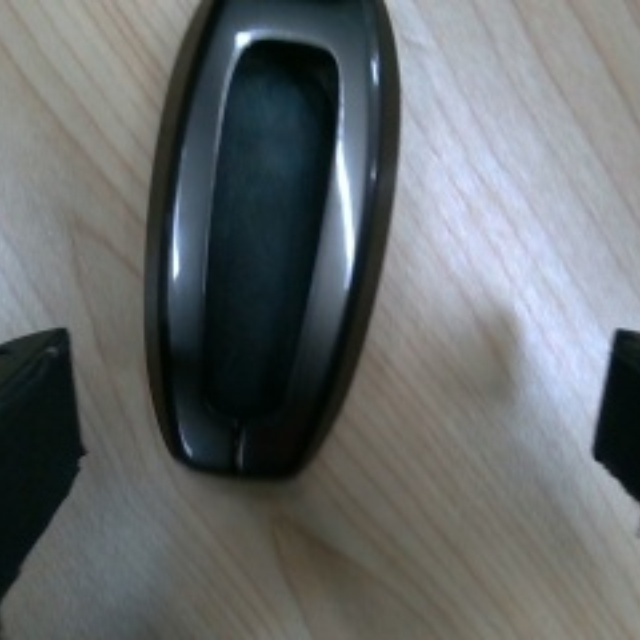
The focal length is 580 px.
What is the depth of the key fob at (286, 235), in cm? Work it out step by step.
Physical size ≈ 4.0 cm
Edges: (147, 220), (383, 246)
Size in pixels = sqrt((383 - 147)^2 + (246 - 220)^2) = 237 px
Distance = focal length * physical size / size in pixels = 580 * 4.0 / 237 = 9.8 cm
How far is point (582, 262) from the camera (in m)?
0.114
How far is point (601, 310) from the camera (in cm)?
11.5
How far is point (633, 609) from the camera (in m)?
0.123
